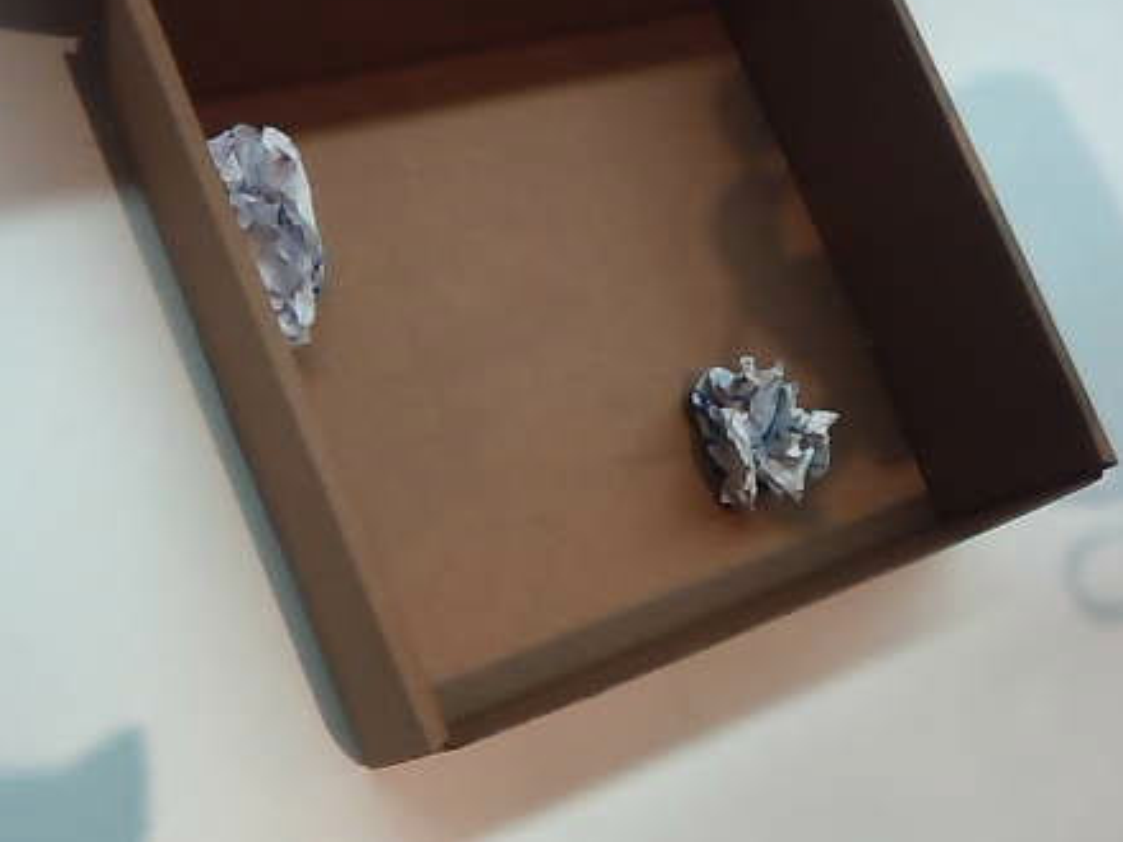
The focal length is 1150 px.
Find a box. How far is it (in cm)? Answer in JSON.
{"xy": [611, 167], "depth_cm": 35.6}
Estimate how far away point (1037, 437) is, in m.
0.33
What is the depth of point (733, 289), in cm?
36.1
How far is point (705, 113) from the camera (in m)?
0.37
